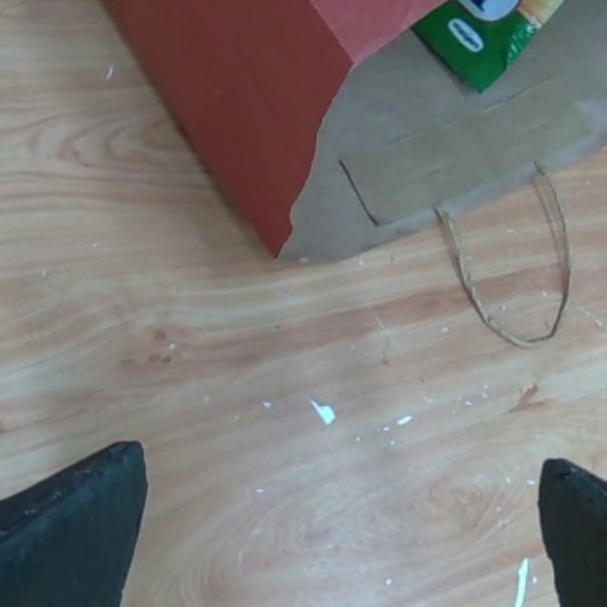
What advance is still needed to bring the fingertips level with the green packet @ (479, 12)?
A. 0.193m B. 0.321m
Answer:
B
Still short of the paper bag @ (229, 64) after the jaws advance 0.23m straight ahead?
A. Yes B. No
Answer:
B
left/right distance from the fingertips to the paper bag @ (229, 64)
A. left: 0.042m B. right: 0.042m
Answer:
A
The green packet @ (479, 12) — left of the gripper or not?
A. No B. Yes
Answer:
A
